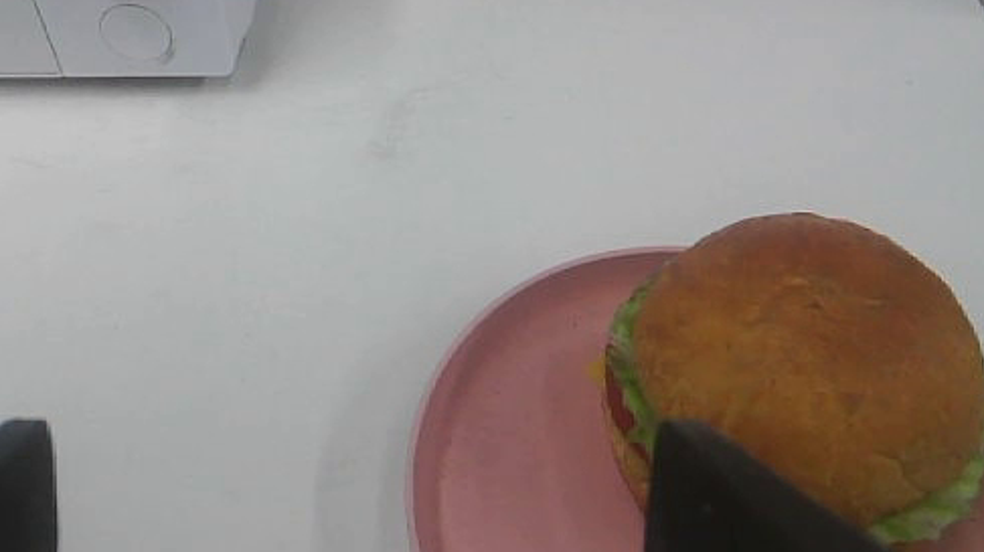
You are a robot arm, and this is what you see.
> how far left-right is the pink plate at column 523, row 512 relative to the hand
[centimeters]
6.5 centimeters to the right
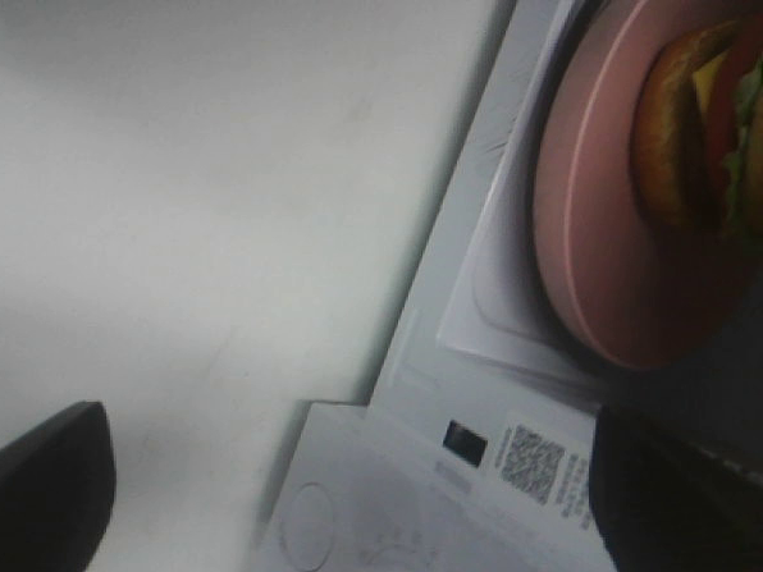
> how far left-right is the burger relative to the hand
[centimeters]
16.8 centimeters to the right
